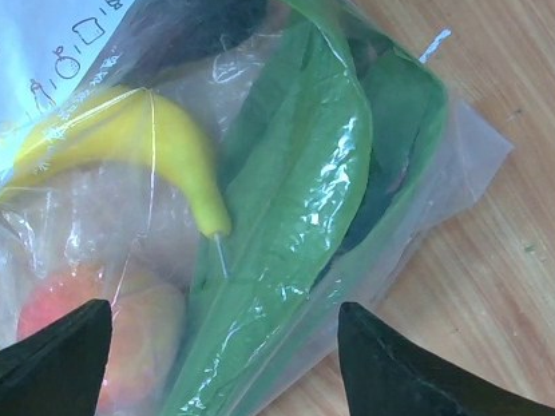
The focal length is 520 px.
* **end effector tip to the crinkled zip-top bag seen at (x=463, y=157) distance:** 120mm
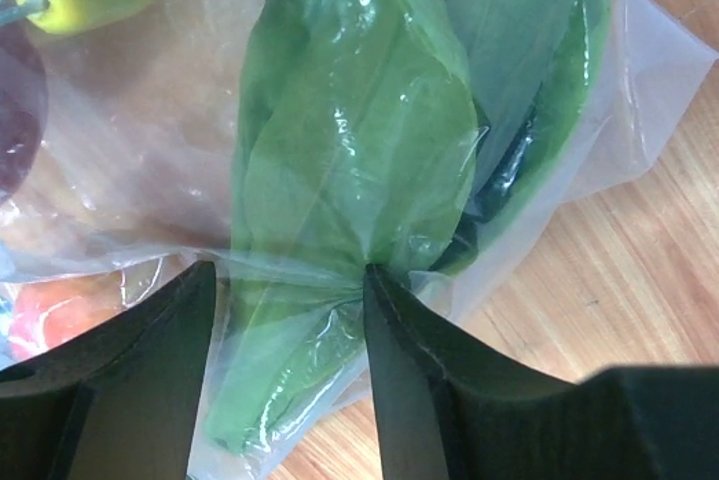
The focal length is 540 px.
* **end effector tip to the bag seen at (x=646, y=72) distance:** 118mm
